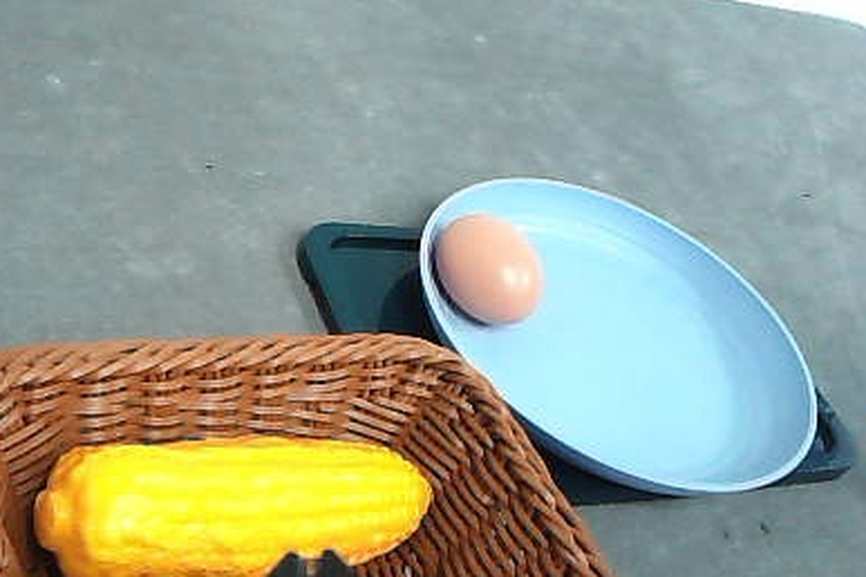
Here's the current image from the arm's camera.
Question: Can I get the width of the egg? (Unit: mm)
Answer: About 57mm.

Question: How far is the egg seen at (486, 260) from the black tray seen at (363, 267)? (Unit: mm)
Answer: About 63mm.

